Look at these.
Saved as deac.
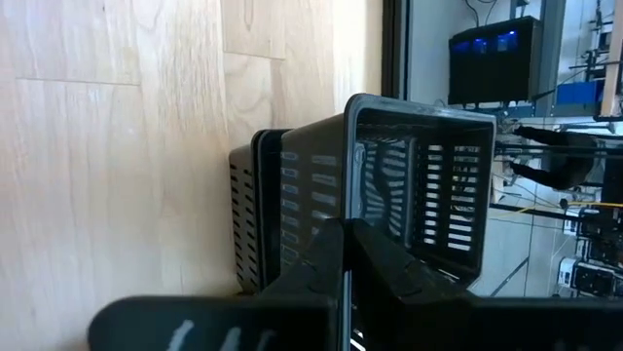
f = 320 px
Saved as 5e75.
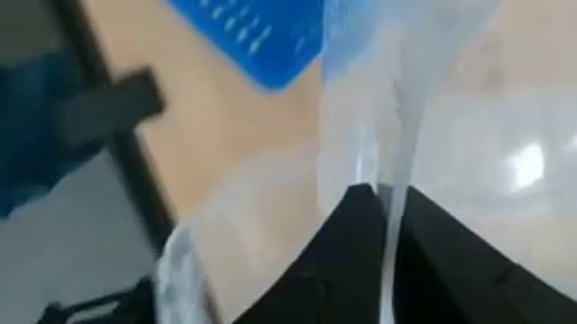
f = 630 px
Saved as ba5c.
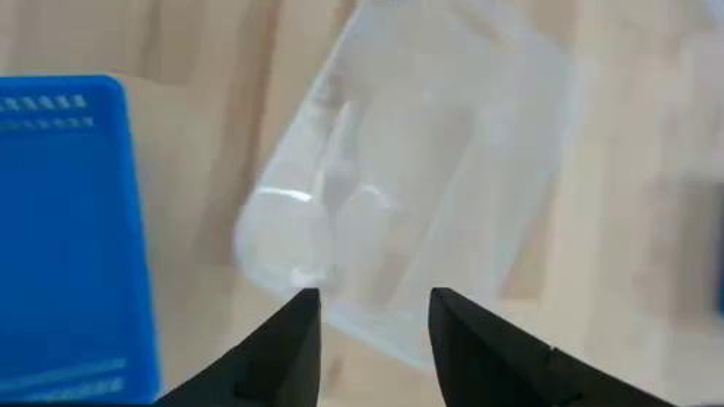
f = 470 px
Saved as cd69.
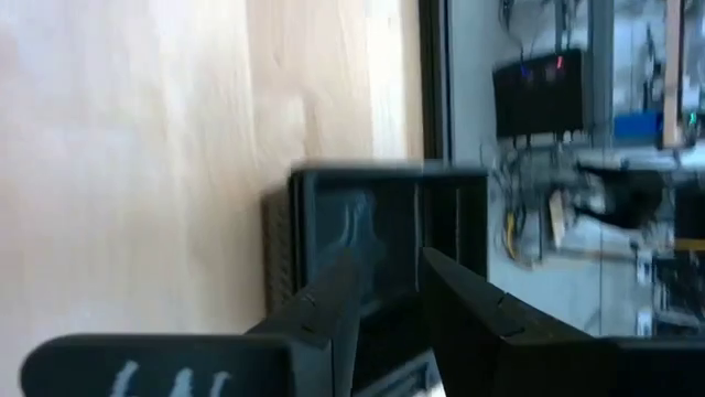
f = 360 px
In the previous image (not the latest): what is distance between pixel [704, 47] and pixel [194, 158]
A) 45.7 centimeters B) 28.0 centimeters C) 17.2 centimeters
A)
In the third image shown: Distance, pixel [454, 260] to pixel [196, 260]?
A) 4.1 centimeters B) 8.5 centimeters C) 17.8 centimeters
C)
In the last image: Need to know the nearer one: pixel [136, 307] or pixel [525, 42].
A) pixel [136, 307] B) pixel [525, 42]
A)
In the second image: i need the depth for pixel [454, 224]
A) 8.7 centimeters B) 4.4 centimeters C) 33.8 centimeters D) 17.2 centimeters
A)
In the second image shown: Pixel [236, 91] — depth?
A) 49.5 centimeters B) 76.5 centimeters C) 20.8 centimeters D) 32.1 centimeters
D)
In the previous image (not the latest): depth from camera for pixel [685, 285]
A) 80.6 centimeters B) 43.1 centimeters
B)
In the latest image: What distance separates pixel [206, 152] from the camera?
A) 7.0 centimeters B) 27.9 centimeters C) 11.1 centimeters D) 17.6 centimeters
D)
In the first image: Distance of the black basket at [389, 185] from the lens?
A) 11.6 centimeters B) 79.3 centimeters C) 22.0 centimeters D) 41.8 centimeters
C)
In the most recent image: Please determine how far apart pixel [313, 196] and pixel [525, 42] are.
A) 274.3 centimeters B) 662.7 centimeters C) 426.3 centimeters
A)
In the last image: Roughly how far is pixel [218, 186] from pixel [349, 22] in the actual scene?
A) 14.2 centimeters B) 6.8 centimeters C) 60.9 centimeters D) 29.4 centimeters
A)
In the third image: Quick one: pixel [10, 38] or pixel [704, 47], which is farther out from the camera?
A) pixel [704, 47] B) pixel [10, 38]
A)
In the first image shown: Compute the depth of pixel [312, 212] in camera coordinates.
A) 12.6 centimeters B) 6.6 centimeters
A)
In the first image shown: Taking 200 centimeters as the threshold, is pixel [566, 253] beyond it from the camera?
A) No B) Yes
B)
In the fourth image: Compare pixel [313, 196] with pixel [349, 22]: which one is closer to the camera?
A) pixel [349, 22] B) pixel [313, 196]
B)
